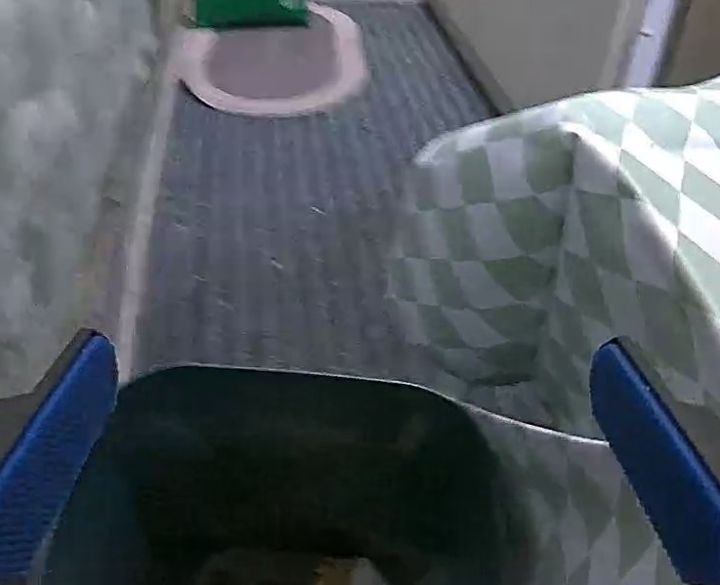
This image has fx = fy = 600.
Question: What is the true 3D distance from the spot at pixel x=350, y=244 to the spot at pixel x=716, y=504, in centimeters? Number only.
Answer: 76.8

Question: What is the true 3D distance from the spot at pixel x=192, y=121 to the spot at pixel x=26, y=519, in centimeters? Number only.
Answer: 100.7

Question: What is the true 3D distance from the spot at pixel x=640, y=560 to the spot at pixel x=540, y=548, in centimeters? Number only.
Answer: 10.0

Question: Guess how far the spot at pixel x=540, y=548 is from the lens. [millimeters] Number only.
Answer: 280

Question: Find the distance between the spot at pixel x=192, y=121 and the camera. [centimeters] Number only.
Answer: 99.6

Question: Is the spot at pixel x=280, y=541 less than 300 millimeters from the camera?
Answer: No.

